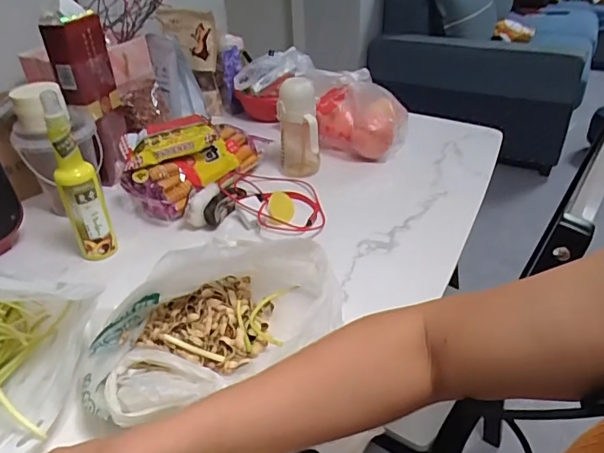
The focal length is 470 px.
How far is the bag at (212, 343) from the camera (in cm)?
51.8
